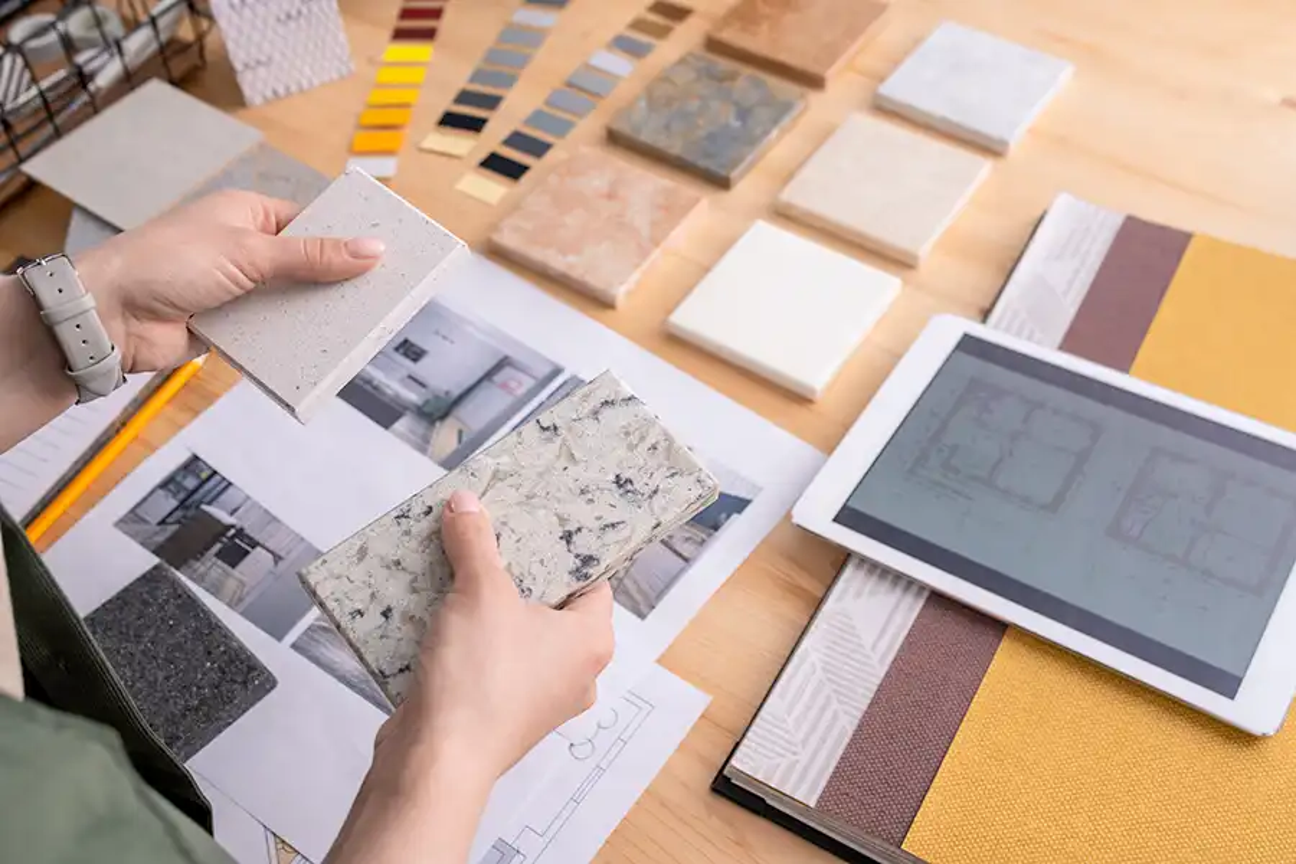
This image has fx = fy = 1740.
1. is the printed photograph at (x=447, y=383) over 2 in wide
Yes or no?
yes
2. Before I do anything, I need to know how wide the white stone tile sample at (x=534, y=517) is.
approximately 3.6 in
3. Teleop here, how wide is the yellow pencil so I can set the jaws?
approximately 0.3 in
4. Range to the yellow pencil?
approximately 32.7 in
